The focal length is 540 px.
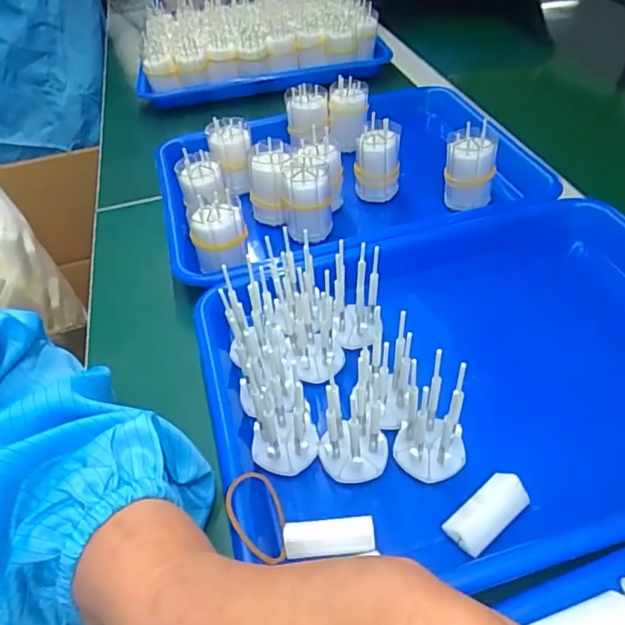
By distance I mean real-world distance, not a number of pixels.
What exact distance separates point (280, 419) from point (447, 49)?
1.025m

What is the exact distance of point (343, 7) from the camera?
28.72 inches

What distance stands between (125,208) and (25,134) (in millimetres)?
661

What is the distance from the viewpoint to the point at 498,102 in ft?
3.302

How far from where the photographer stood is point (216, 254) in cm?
42.2

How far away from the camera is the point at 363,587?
166 millimetres

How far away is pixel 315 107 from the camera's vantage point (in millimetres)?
546

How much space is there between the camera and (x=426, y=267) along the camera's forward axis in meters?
0.427

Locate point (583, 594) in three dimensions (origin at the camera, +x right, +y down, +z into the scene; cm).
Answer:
(11.6, 12.0, 23.1)

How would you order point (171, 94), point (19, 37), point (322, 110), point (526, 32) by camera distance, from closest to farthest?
point (322, 110) → point (171, 94) → point (19, 37) → point (526, 32)

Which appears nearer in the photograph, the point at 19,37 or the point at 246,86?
the point at 246,86

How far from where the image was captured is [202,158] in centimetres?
45.9

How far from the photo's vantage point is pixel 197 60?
681 millimetres

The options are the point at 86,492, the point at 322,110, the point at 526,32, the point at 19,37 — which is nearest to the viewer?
the point at 86,492

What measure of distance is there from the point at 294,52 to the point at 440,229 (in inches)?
16.30

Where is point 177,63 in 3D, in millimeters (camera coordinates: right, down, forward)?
(-169, -312, 677)

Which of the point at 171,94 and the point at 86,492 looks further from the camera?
the point at 171,94

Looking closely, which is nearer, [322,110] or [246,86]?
[322,110]

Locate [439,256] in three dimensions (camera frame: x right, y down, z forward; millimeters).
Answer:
(100, -44, 429)

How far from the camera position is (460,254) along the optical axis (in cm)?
43.5

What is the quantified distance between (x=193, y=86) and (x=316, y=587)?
0.649m

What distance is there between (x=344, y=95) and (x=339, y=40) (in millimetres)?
196

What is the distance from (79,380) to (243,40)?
554 mm
